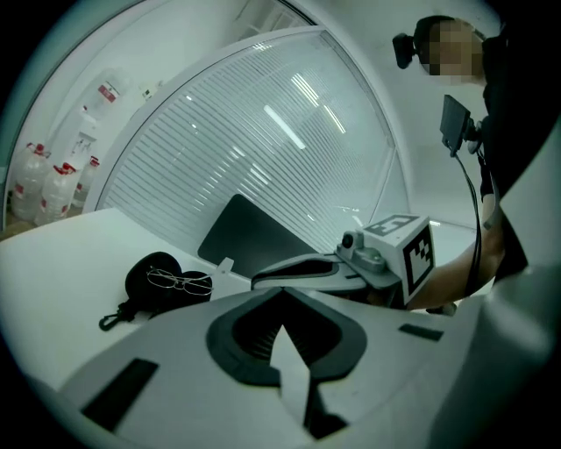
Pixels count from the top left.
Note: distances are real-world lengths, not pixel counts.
Point (x=185, y=239) and point (x=308, y=109) are 712mm apart.
From the viewpoint of this photo, point (x=299, y=148) is 494mm away.
As for point (x=276, y=159) and point (x=315, y=238), the farther away is point (x=315, y=238).
The scene depth at point (x=308, y=109) is 475mm.
Judging by eye, point (x=185, y=239) is 359mm from the camera.
From where the picture was taken, point (x=202, y=244) is about 360mm away.
